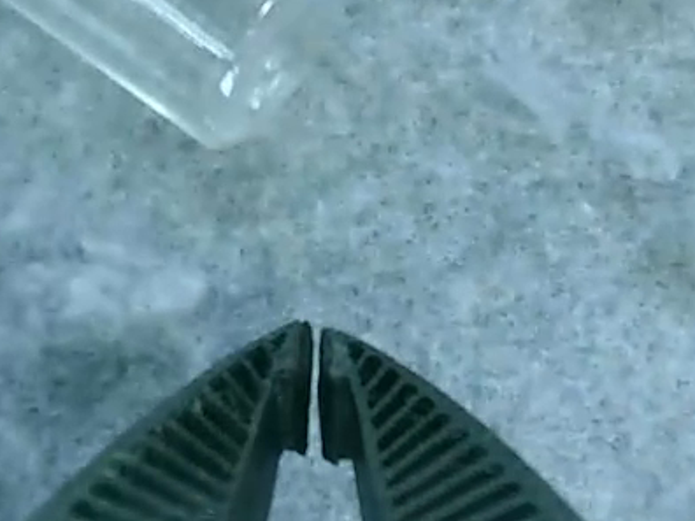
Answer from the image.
the surface at (x=306, y=328) distance from viewpoint: 0.129 meters
the surface at (x=618, y=281) to the surface at (x=306, y=328) dist: 0.060 meters
the surface at (x=148, y=21) z-depth: 0.149 meters
